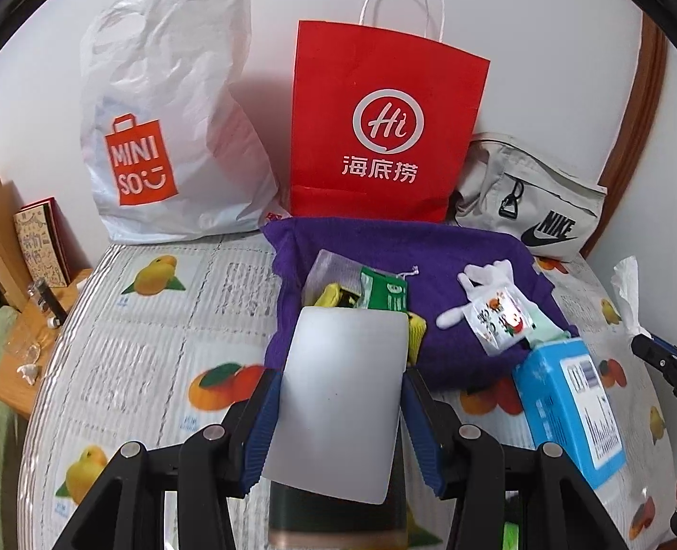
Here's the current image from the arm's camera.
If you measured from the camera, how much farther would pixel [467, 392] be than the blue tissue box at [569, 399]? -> 6.3 cm
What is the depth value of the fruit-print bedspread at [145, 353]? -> 23.1 cm
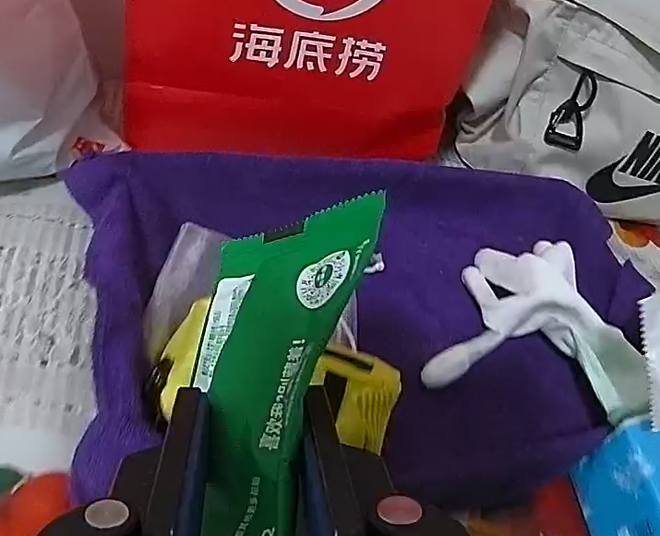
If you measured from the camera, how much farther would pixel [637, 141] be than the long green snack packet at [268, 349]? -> 30.5 cm
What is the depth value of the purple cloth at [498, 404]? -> 29.8 cm
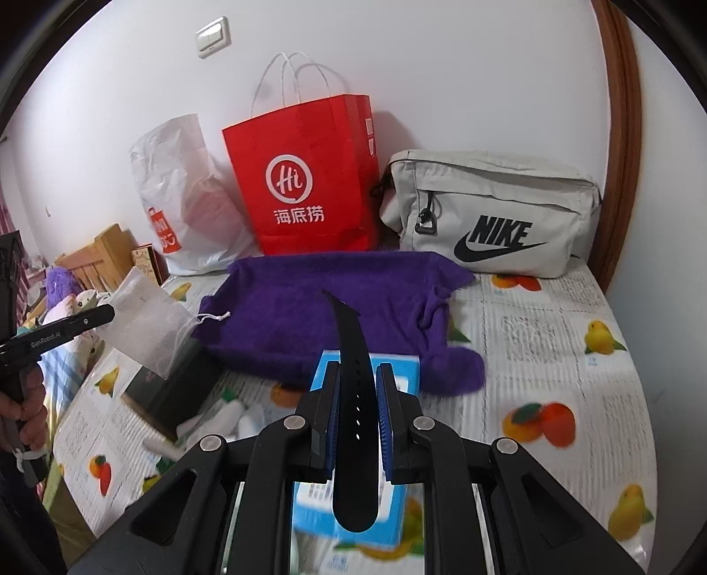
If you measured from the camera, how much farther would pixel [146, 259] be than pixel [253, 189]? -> 31.1 cm
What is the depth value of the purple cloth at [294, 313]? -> 37.6 cm
